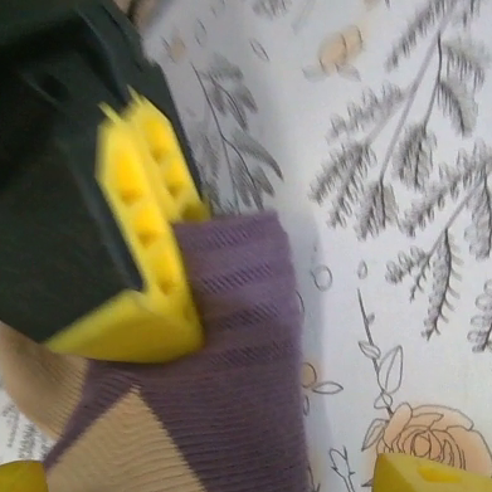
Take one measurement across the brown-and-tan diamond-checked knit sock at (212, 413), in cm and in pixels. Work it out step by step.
Actual size ≈ 6.1 cm
Edges: (58, 439), (299, 399)
Size in the image = sqrt((299 - 58)^2 + (439 - 399)^2) = 244 px
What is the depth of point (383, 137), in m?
0.133
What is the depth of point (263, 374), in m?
0.118
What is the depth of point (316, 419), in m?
0.135
